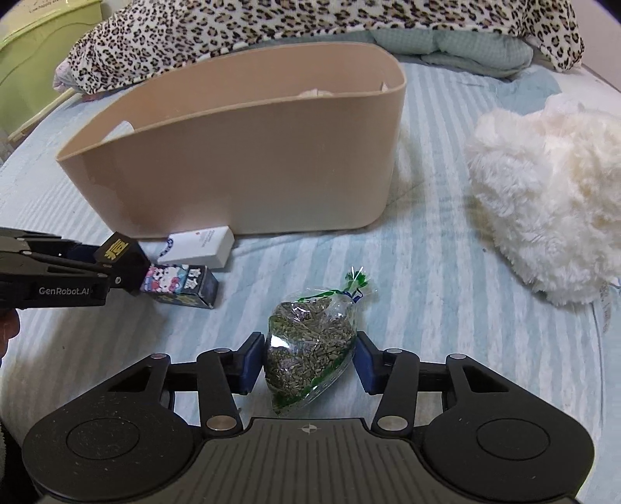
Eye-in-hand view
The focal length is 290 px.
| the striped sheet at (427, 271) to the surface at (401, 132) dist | 19.7cm |
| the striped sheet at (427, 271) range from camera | 19.7cm |
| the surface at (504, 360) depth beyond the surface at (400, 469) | 11.1cm |
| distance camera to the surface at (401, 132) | 30.2cm |
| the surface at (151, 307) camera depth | 20.1cm |
